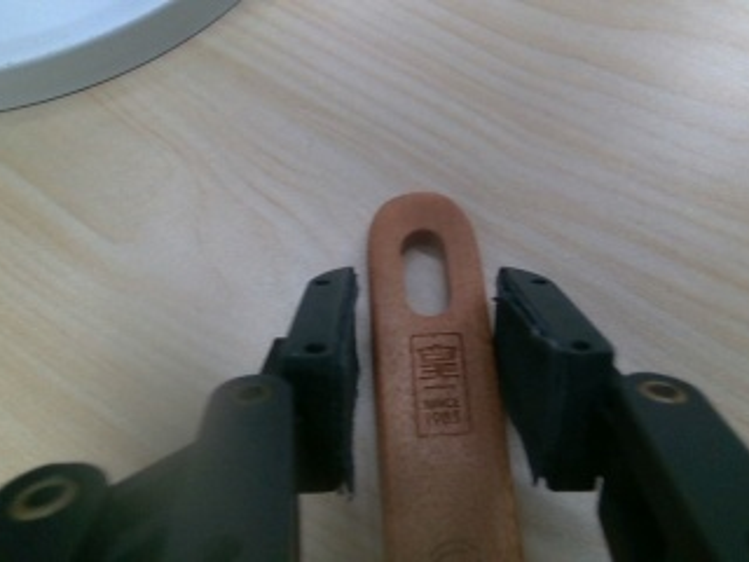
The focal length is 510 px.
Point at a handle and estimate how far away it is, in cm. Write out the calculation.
Location: (448, 399)
Edges: (376, 384), (495, 374)
Size in pixels = √((495 - 376)² + (384 - 374)²) = 119 px
True size ≈ 2.0 cm
Depth = focal length × true size / size in pixels = 510 × 2.0 / 119 = 8.6 cm
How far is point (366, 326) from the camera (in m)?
0.097
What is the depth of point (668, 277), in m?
0.116
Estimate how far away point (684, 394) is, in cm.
6.5
